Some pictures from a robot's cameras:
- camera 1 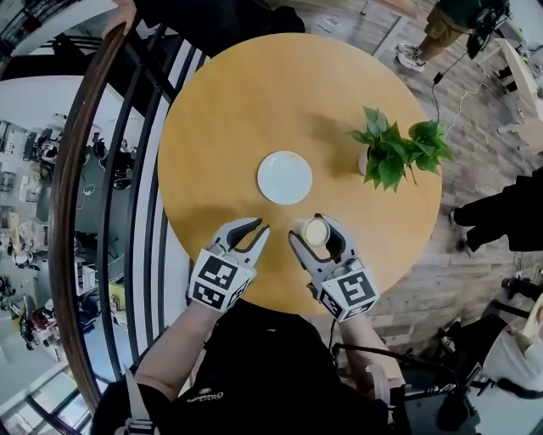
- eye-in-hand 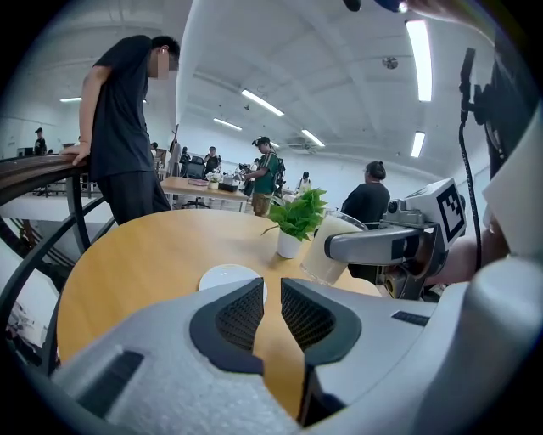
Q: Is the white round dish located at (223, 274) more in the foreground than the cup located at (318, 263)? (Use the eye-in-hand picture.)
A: nope
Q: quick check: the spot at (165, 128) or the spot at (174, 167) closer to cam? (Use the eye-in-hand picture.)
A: the spot at (174, 167)
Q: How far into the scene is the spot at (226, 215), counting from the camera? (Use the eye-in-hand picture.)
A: 0.738 meters
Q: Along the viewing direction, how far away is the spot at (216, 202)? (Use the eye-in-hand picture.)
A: 3.498 meters
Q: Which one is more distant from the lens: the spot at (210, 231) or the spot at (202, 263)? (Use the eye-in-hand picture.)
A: the spot at (210, 231)
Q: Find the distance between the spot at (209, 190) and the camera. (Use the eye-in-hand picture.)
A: 1.305 meters
